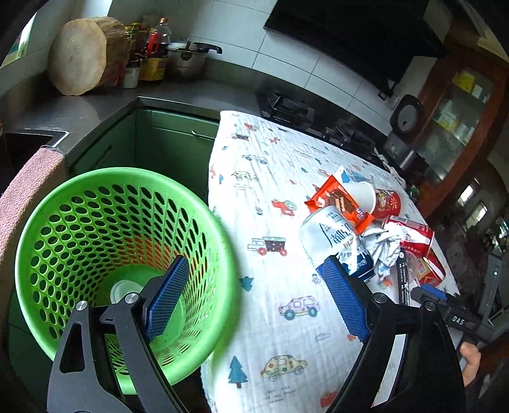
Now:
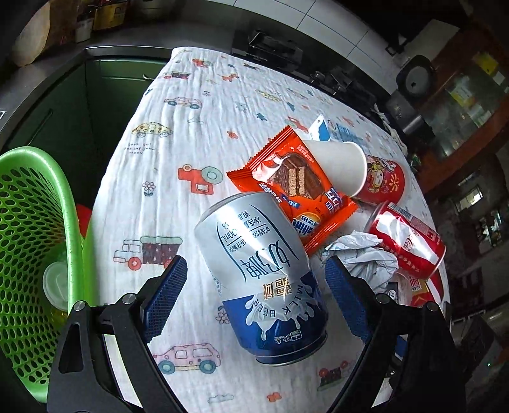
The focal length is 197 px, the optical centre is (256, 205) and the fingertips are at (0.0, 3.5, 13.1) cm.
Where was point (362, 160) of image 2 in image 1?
[372, 192]
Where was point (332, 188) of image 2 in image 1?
[359, 207]
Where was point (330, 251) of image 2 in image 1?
[363, 236]
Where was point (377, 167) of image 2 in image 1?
[381, 195]
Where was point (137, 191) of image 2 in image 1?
[252, 212]
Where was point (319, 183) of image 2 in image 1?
[352, 205]
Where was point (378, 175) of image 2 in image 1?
[383, 199]
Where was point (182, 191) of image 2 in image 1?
[277, 213]
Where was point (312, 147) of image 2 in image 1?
[343, 186]
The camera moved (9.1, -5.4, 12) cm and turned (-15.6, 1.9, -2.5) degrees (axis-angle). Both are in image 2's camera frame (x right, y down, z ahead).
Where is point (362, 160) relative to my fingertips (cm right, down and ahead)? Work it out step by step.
Same point in image 1: (372, 192)
Lens distortion: too large to triangulate
Estimated depth ≈ 20.9 cm
Right of the camera ≈ 12.8 cm
Down from the camera ≈ -5.4 cm
Offset = (right, down, depth) − fingertips = (12.8, -5.4, 20.9) − (0.0, 3.5, 13.1) = (12.8, -8.9, 7.8) cm
If I closed now, would that point be between the fingertips? no
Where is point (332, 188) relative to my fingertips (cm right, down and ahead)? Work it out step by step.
Same point in image 1: (359, 207)
Lens distortion: too large to triangulate
Estimated depth ≈ 17.3 cm
Right of the camera ≈ 7.1 cm
Down from the camera ≈ -1.6 cm
Offset = (right, down, depth) − fingertips = (7.1, -1.6, 17.3) − (0.0, 3.5, 13.1) = (7.1, -5.1, 4.2) cm
If I closed now, would that point be between the fingertips? no
